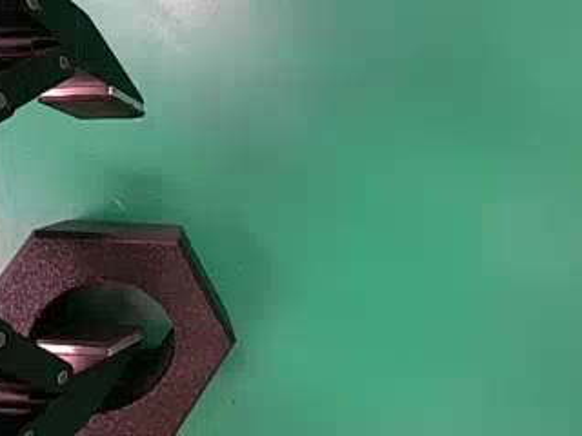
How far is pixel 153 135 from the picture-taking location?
19.9 centimetres

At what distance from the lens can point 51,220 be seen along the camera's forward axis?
0.628 feet

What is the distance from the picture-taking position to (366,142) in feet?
0.737

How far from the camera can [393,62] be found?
22.5cm

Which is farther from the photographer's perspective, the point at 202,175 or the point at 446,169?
the point at 446,169

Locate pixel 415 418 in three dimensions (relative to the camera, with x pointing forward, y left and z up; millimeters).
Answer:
(249, -81, -131)

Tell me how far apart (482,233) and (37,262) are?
0.241 metres

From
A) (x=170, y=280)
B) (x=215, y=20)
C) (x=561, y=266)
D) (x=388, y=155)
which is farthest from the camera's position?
(x=561, y=266)

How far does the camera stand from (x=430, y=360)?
0.248m

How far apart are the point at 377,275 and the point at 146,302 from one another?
129 mm

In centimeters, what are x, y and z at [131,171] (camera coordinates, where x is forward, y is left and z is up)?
(19.8, 7.8, 2.3)

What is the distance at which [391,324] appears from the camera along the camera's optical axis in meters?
0.239

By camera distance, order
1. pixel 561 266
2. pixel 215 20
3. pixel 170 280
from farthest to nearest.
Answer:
pixel 561 266
pixel 215 20
pixel 170 280

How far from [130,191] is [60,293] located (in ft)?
0.208

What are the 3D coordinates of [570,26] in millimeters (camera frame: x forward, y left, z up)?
(254, -190, 131)

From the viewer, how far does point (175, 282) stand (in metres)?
0.158

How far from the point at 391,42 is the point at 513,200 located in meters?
0.131

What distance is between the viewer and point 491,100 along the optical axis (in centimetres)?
24.3

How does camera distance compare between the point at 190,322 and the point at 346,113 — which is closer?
the point at 190,322

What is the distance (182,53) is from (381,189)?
129 millimetres

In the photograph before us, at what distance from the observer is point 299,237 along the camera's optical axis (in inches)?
8.66

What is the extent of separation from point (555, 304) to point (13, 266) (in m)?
0.320
